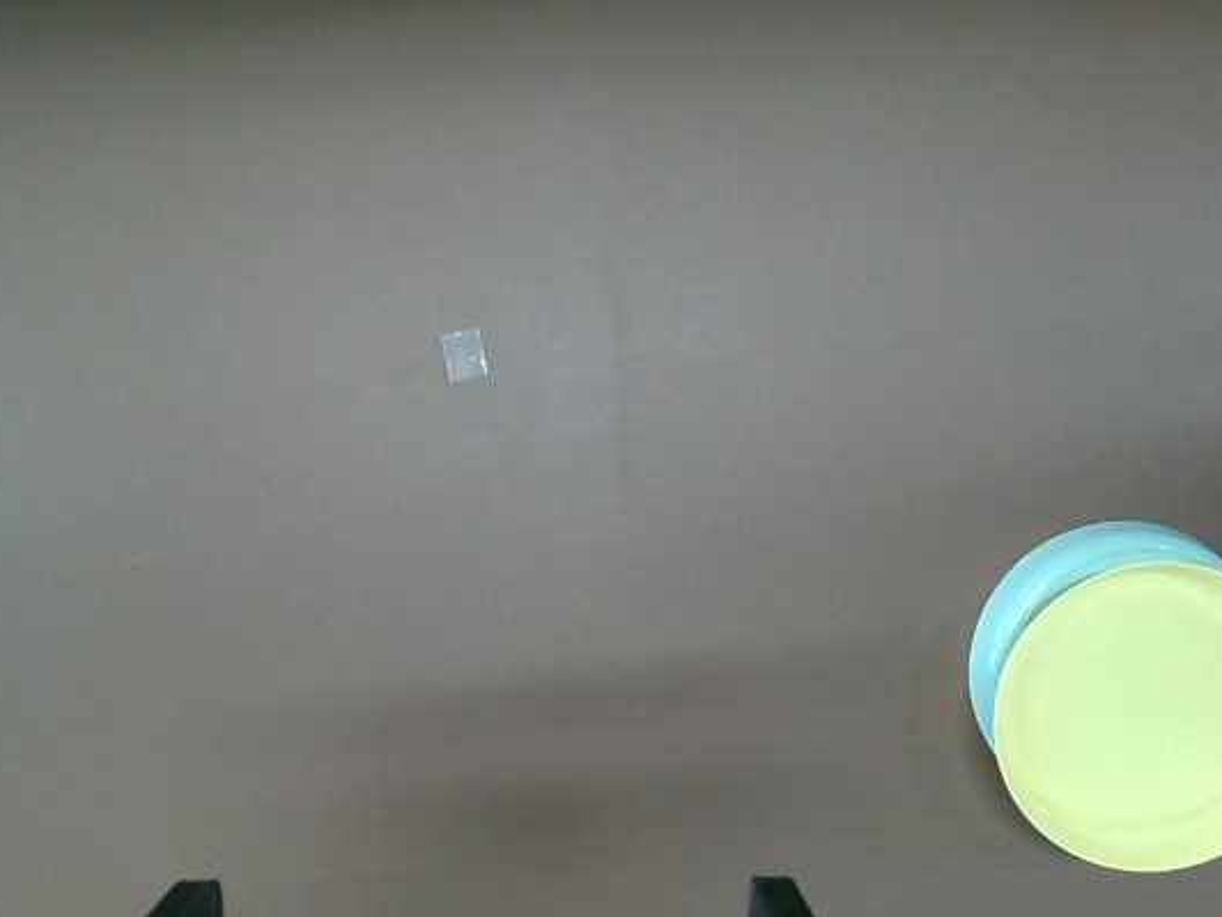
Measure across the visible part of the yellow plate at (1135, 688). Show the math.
True size ≈ 18.0 cm
Opposite edges: (1132, 566), (1132, 869)
Size in pixels = 869 - 566 = 303 px
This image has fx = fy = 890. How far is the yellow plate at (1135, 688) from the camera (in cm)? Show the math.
Distance from the camera = focal length · true size / size in pixels = 890 · 18.0 / 303 = 52.9 cm
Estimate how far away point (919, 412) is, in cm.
53.8
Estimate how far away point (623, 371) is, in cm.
54.2
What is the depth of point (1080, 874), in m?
0.563
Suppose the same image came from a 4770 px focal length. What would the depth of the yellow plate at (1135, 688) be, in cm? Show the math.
Distance from the camera = focal length · true size / size in pixels = 4770 · 18.0 / 303 = 283.4 cm
